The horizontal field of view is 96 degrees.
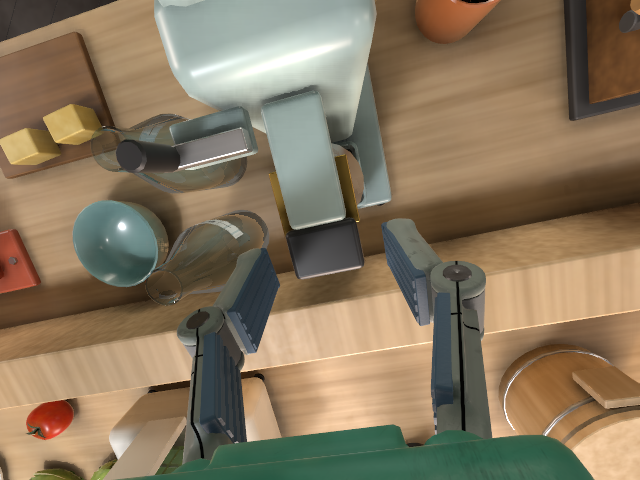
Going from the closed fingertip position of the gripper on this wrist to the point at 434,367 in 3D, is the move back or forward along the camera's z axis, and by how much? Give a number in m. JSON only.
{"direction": "back", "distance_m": 0.064}

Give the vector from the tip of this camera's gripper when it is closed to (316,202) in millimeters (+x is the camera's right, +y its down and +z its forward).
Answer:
(-5, -30, 9)

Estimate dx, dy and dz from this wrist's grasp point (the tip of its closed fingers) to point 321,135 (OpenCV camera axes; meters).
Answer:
(-0.003, -0.058, 0.002)

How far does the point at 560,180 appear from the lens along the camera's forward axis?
0.395 meters

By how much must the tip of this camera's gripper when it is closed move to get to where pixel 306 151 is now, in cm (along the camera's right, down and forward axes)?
(-1.0, -5.2, 0.4)

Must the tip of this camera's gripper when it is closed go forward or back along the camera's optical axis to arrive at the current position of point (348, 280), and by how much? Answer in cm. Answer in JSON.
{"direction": "forward", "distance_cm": 23.4}

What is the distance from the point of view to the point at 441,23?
0.324 metres

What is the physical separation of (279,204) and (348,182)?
3.6 centimetres

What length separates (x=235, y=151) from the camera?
0.410 feet

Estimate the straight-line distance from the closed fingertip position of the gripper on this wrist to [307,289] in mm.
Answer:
243

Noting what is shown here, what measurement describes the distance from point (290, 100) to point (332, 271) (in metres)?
0.081

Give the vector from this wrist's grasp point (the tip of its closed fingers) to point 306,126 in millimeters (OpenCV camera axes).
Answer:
(-9, -62, 2)

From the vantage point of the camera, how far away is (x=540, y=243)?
0.333m

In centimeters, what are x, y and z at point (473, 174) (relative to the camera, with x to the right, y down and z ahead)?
(21.4, -9.1, 40.2)

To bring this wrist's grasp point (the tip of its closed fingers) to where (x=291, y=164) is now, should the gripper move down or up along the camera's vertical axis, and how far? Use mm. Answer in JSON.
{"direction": "up", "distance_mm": 47}

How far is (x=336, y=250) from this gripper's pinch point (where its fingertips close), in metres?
0.016

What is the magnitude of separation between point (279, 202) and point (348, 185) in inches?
1.41

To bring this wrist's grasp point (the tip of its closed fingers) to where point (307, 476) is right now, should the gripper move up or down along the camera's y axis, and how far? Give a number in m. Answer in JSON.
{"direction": "down", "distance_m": 0.019}

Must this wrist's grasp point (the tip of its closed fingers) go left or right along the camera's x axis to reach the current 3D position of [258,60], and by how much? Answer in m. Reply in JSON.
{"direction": "left", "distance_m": 0.025}

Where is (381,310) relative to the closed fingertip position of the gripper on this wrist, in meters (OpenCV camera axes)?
(0.063, 0.064, 0.184)
